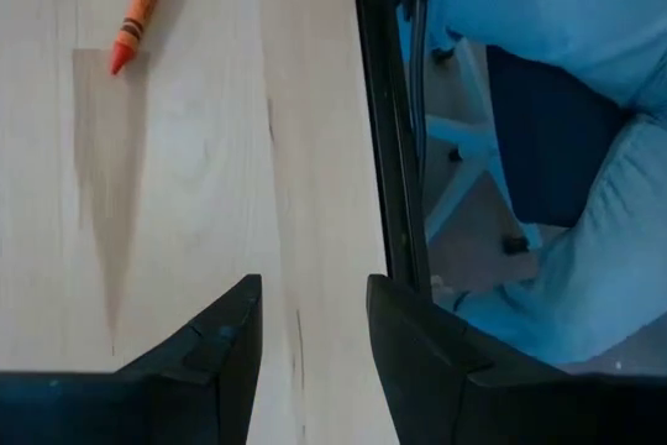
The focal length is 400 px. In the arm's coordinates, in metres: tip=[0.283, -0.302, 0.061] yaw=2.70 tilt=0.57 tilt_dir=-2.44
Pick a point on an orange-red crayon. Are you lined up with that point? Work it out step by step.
Orange-red crayon: at (125, 41)
Where the gripper would land: (266, 295)
Gap right in the picture: about -0.063 m
Gap up in the picture: about 0.104 m
Picture right, in the arm's axes = (cos(yaw), sin(yaw)) = (cos(2.70), sin(2.70)) = (-0.904, 0.427)
Picture up, in the arm's axes = (-sin(yaw), cos(yaw)) = (-0.427, -0.904)
Move = gap right * picture right + gap up * picture up = -0.063 * (-0.904, 0.427) + 0.104 * (-0.427, -0.904) = (0.013, -0.121) m
Target = tip + move = (0.283, -0.302) + (0.013, -0.121) = (0.296, -0.423) m
Distance to move = sqrt(0.013^2 + (-0.121)^2) = 0.122 m
Lined up (within 0.02 m)? 0.122 >= 0.02, so no
